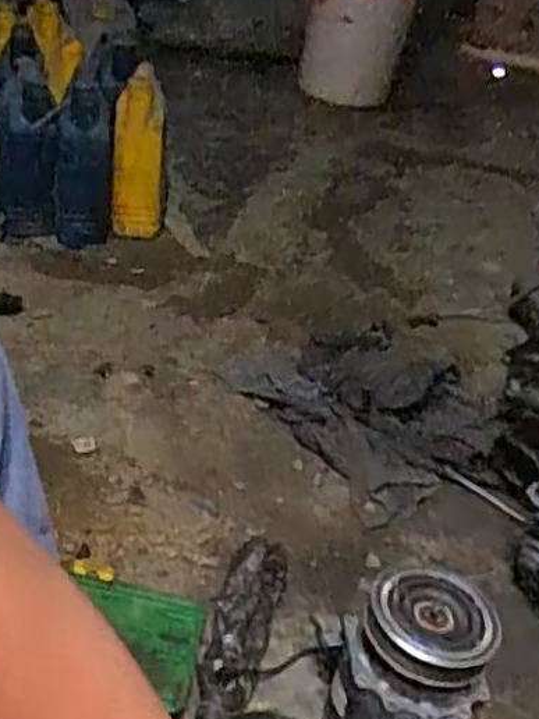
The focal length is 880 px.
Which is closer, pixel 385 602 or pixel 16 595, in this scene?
pixel 16 595

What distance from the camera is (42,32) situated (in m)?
1.62

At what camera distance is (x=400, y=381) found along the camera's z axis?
4.307 feet

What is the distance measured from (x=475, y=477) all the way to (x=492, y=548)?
0.11 metres

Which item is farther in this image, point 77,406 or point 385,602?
point 77,406

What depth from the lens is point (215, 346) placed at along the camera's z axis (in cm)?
140.8

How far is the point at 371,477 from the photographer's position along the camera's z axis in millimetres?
1195

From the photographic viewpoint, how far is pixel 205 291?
150.3 centimetres

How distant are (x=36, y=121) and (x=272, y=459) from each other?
75.9cm

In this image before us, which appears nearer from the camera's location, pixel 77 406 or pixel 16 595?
pixel 16 595

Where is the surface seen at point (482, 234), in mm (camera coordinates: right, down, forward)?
(443, -261, 1964)

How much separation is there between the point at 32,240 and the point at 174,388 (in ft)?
1.64

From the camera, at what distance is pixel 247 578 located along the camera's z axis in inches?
37.09

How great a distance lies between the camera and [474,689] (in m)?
0.77

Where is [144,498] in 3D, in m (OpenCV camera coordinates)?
(-0.161, 0.177, 1.097)

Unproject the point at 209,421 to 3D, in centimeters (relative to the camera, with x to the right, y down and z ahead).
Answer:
(-8.8, 8.9, 124.0)

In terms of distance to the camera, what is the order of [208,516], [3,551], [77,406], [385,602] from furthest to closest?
[77,406] → [208,516] → [385,602] → [3,551]

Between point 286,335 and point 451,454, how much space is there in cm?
34.8

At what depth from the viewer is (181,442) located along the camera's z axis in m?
1.20

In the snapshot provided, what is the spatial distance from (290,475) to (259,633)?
0.29 metres

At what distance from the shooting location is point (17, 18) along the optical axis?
5.196 ft

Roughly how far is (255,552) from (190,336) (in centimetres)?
54.4

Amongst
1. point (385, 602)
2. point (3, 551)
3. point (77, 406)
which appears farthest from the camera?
point (77, 406)
